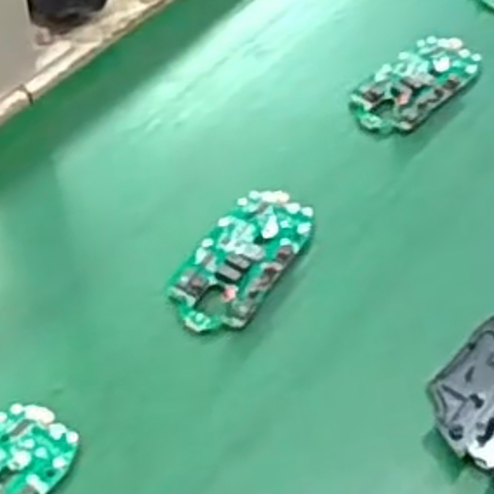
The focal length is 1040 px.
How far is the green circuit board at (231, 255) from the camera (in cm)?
53.5
